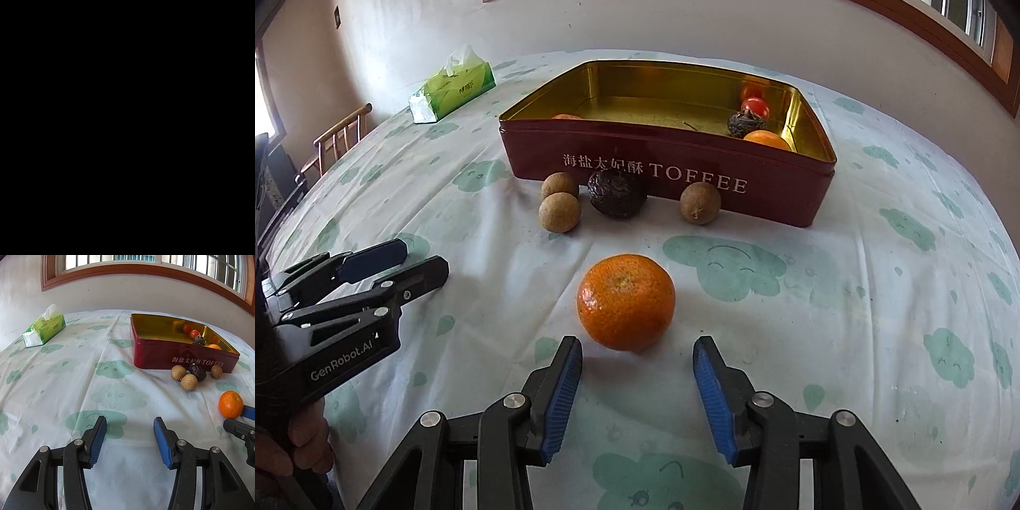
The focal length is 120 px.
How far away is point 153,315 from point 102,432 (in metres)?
0.305

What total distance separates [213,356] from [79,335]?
1.050ft

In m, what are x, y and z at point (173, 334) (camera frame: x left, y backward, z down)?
(-0.129, -0.309, -0.138)

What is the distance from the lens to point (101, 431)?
98 mm

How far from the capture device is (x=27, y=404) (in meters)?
0.133

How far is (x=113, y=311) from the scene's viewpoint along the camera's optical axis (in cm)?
49.9

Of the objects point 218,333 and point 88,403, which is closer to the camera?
point 88,403

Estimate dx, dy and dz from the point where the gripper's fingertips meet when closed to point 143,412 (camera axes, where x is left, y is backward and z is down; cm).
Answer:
(-1.7, -0.7, -0.6)

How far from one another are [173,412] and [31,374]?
0.840 feet

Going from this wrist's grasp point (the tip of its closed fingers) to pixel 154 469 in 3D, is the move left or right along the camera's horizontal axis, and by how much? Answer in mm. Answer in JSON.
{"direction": "right", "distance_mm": 23}

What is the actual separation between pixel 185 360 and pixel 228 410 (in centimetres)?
10.5

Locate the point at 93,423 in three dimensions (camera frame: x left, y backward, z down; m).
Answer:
(0.038, -0.123, 0.045)

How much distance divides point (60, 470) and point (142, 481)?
8.0 centimetres

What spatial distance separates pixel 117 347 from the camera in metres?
0.239

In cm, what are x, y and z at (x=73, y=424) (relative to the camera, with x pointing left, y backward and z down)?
(6.1, -12.1, 4.6)

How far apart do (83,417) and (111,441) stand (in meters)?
0.043

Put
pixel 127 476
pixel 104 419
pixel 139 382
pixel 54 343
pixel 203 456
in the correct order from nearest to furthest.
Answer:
pixel 203 456, pixel 127 476, pixel 104 419, pixel 139 382, pixel 54 343

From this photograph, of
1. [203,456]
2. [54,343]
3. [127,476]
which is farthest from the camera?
[54,343]

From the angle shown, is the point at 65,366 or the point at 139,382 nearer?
the point at 139,382

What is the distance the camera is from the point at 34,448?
0.092m

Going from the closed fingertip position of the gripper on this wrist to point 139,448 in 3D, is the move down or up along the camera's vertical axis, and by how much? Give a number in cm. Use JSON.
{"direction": "down", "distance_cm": 2.4}

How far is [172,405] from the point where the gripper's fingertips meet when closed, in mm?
57

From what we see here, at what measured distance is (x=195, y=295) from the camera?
483mm

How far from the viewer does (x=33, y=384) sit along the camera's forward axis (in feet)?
0.534

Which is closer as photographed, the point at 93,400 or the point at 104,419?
the point at 104,419

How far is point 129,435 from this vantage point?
11.6cm

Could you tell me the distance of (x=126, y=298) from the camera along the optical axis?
0.571 m
